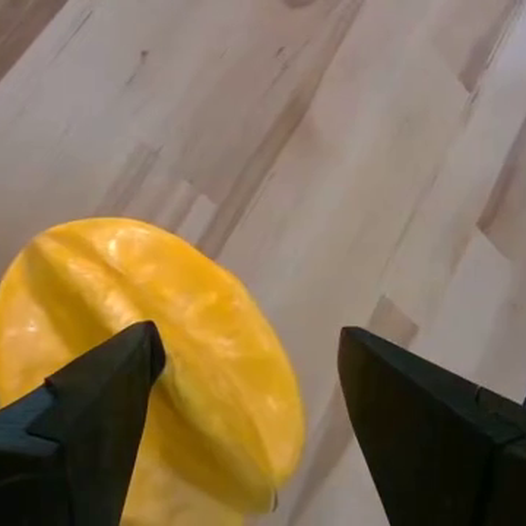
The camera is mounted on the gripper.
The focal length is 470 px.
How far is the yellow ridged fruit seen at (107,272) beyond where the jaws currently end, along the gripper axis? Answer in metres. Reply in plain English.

The remaining forward travel before the fingers are even with the yellow ridged fruit seen at (107,272) is 0.029 m.

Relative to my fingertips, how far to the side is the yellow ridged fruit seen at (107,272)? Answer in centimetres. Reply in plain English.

The side offset from the fingertips to the yellow ridged fruit seen at (107,272) works out to 3.9 cm left.

